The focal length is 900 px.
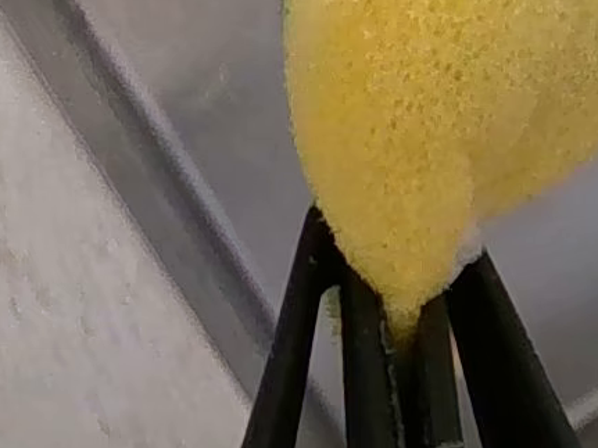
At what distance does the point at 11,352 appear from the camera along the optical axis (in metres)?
0.24

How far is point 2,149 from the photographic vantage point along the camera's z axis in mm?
232

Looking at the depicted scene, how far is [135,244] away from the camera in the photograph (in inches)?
9.40

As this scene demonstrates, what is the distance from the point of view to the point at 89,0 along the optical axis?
438mm

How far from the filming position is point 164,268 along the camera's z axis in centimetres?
24.2

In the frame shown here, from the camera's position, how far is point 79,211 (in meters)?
0.24

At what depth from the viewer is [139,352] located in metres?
0.24
